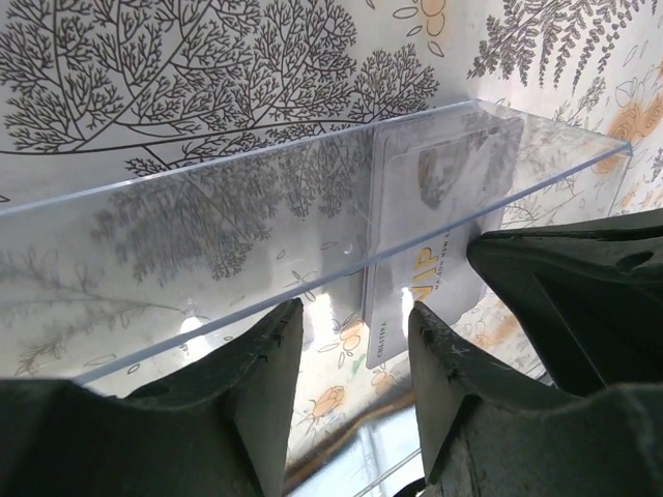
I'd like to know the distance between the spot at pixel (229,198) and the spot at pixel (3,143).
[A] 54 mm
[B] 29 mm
[A] 54 mm
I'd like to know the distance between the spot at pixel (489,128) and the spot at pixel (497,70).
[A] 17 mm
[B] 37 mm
[B] 37 mm
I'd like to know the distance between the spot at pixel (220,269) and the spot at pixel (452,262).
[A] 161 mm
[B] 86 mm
[B] 86 mm
